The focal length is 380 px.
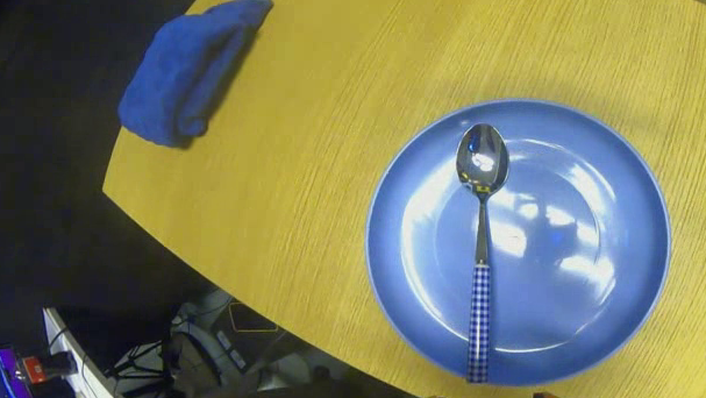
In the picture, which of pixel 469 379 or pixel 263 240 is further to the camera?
pixel 263 240

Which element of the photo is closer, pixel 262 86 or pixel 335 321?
pixel 335 321

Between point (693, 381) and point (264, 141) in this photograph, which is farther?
point (264, 141)

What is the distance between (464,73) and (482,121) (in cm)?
6.0

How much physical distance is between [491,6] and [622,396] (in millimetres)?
374

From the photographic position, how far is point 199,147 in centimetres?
39.5

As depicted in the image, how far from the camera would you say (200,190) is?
0.38 metres

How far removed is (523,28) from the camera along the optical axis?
0.26 meters

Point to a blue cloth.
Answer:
[190, 69]

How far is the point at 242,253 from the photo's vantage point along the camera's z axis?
0.34m

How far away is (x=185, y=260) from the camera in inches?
15.21

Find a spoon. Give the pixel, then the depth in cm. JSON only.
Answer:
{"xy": [480, 255], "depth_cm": 23.3}

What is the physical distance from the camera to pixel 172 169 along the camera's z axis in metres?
0.41

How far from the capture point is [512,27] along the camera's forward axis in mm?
263

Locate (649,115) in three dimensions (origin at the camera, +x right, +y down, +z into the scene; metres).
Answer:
(0.202, -0.080, 0.208)

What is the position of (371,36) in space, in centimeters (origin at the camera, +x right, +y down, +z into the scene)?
(0.4, -16.6, 31.7)

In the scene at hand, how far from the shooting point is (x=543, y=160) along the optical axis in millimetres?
231

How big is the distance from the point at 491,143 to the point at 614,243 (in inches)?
4.44

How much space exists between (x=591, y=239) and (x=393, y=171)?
141 mm

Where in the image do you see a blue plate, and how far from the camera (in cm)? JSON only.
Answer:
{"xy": [585, 272], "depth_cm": 20.9}
